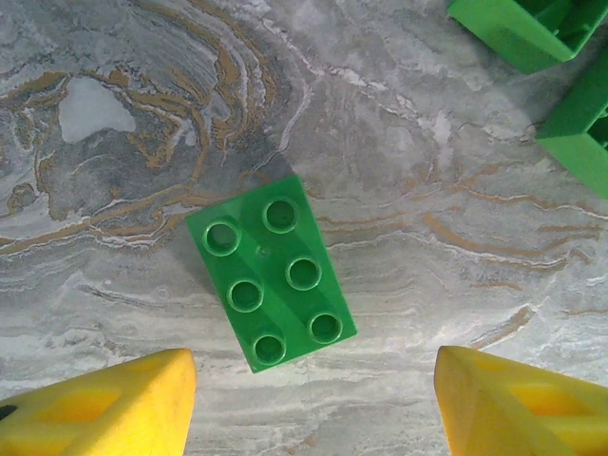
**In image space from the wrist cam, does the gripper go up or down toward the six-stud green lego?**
up

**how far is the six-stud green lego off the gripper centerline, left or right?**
left: 11 mm

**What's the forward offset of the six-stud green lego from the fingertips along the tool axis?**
15 mm

